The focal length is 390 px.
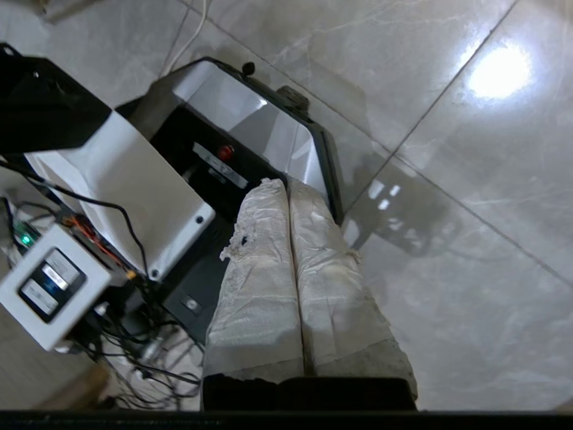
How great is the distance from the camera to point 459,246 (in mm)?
808

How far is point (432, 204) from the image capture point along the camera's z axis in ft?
2.657

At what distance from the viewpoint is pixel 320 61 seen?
0.840m

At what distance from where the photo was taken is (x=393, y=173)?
830mm

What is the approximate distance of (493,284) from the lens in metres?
0.798

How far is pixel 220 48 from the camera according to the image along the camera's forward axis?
92.3 centimetres

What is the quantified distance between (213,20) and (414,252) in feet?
2.304

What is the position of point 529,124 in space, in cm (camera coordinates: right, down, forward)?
(42.3, -15.9, 72.2)

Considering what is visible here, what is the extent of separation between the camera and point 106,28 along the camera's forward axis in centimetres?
100.8

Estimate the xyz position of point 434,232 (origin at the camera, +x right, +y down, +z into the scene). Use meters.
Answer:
(0.298, 0.037, 0.821)

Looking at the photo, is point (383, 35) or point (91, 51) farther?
point (91, 51)

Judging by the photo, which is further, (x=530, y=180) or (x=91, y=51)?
(x=91, y=51)

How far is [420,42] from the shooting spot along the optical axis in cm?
76.1

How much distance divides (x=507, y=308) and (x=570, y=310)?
0.322 ft

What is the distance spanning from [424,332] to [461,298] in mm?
112

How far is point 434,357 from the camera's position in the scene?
0.877 meters

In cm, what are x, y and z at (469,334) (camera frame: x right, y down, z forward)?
(37.4, 24.6, 83.6)

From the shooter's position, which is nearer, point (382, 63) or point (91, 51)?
point (382, 63)

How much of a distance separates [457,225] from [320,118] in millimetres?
357

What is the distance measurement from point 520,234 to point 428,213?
0.532 ft

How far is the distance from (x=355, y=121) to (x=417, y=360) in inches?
21.49
